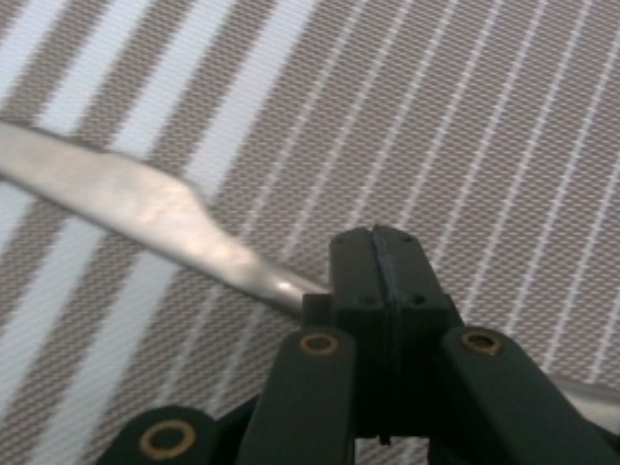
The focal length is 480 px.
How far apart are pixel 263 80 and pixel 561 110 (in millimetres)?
89

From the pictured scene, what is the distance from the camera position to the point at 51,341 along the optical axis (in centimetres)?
12.6

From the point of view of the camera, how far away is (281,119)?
138 mm

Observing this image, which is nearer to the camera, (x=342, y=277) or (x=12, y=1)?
(x=342, y=277)

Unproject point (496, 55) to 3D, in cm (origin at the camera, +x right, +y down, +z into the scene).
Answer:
(5.7, -5.3, 14.3)

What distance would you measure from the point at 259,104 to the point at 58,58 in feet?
0.199

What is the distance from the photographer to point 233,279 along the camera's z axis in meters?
0.128

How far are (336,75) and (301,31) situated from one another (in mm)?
18

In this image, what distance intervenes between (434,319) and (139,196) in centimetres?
9.0

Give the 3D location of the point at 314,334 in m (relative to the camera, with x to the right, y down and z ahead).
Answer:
(0.001, 0.016, 0.074)

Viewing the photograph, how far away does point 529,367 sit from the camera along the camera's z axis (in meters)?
0.064

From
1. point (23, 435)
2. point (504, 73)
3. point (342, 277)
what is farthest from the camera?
point (504, 73)

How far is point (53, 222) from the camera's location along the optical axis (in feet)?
0.432

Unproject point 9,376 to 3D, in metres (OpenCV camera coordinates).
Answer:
(-0.077, 0.037, 0.124)

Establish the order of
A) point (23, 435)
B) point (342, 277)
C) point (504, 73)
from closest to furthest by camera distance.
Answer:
point (342, 277)
point (23, 435)
point (504, 73)

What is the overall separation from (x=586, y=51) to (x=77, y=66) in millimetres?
153

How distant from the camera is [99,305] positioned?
0.418ft

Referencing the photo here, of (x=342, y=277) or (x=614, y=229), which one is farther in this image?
(x=614, y=229)

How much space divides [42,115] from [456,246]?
0.403 feet

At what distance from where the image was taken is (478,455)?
0.188ft

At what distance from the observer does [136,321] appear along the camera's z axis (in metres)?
0.127

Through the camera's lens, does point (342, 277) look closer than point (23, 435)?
Yes

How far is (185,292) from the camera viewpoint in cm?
12.8
